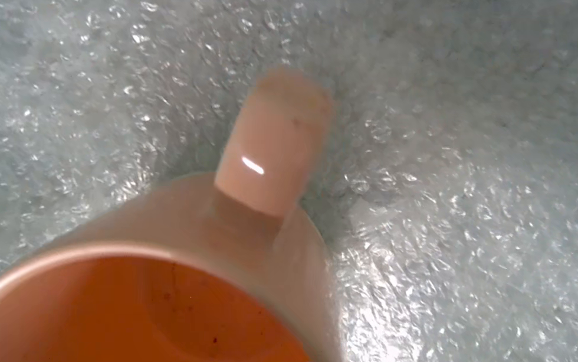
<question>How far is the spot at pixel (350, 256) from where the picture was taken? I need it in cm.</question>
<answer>17.5 cm.</answer>
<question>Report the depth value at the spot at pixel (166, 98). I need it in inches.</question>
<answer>6.4 in.</answer>
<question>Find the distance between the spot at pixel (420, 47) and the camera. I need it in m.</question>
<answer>0.157 m.</answer>
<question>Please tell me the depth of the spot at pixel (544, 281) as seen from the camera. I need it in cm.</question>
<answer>17.5 cm.</answer>
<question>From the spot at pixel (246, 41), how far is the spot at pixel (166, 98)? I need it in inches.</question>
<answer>1.5 in.</answer>
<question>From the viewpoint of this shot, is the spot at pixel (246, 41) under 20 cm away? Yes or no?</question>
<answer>Yes.</answer>
